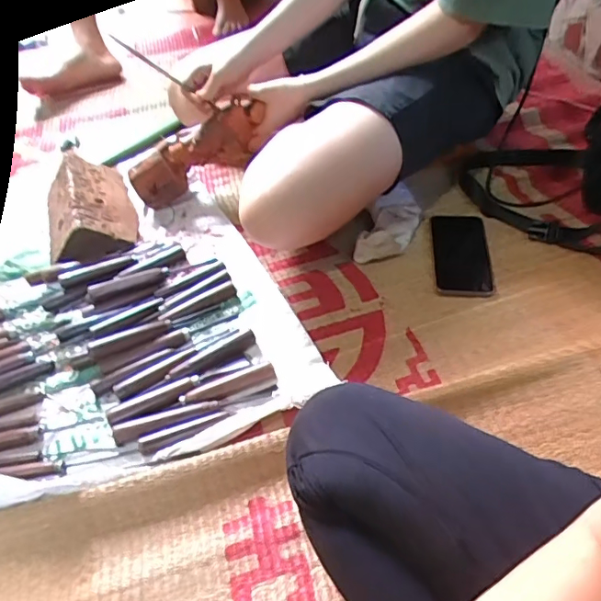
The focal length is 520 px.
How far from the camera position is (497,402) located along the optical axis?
57.6cm

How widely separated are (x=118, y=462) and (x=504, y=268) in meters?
0.548

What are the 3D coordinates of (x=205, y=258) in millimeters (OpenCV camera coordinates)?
(-138, -61, 752)

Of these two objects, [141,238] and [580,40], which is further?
[580,40]

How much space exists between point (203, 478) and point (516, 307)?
43.9cm

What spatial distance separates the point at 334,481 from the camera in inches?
16.13

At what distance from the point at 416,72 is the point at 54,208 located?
1.844ft

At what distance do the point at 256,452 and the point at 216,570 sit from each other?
114mm

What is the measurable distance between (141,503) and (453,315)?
16.81 inches

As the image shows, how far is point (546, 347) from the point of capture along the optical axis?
2.045 feet

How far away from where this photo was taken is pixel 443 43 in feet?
2.154

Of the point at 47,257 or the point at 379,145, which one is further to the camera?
the point at 47,257

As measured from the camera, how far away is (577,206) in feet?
2.407

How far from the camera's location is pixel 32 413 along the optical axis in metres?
0.596

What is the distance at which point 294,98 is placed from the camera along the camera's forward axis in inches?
29.16

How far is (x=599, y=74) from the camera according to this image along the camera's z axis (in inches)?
37.98

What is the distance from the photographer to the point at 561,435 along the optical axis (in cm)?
55.2

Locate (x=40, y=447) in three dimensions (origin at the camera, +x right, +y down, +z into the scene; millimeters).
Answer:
(-285, 162, 567)

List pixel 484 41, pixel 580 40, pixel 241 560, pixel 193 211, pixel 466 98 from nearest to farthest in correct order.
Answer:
pixel 241 560 < pixel 484 41 < pixel 466 98 < pixel 193 211 < pixel 580 40

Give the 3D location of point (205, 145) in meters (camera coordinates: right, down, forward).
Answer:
(-0.142, -0.231, 0.770)

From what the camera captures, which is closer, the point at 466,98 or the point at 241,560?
the point at 241,560

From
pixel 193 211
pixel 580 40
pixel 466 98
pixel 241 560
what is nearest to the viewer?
pixel 241 560

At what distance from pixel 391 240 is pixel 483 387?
9.61 inches
